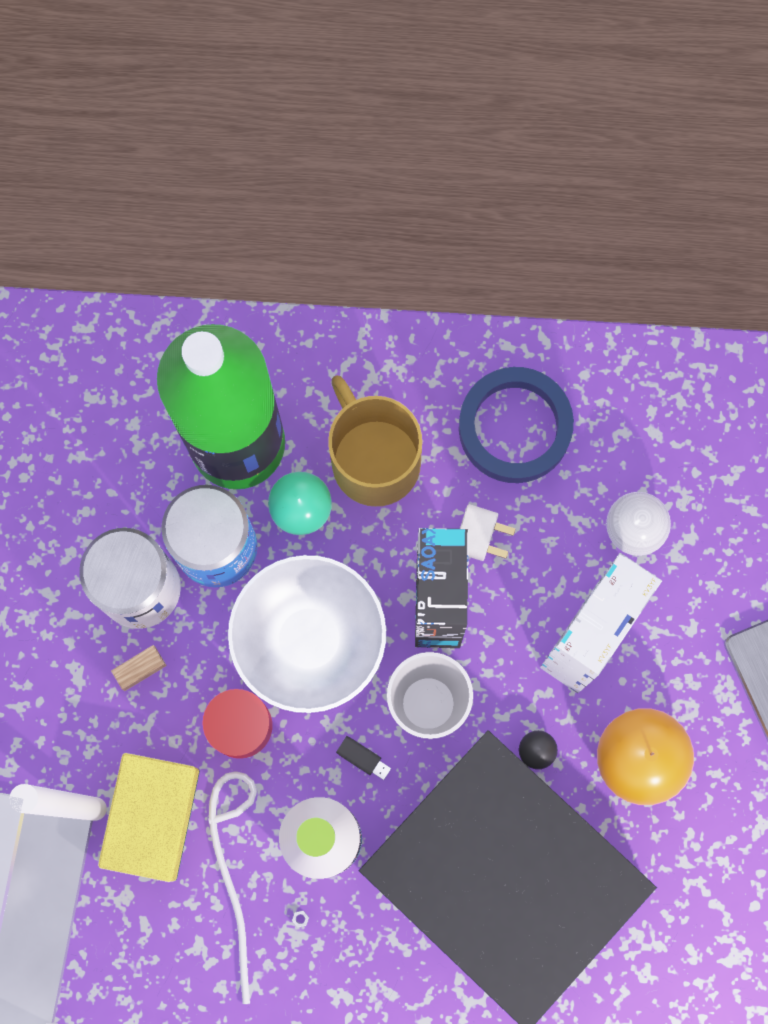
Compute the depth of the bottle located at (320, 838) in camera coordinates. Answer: ~4.6 feet
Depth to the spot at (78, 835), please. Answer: ~5.3 feet
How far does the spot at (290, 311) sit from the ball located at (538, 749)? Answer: ~1.5 feet
